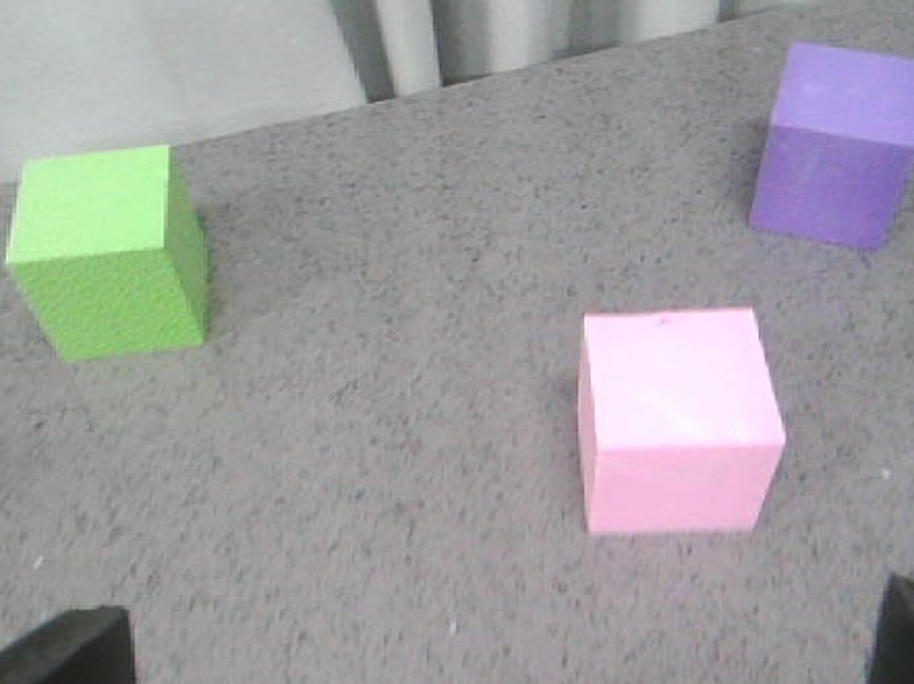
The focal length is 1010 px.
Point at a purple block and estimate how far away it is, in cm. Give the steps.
Position in the image: (848, 117)
Opposite edges: (823, 238), (861, 51)
Size in pixels = √((861 − 823)² + (238 − 51)²) = 191 px
Actual size ≈ 8.1 cm
Distance = focal length × actual size / size in pixels = 1010 × 8.1 / 191 = 42.8 cm
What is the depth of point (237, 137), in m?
0.522
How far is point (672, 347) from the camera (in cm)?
35.7
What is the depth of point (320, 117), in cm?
53.0
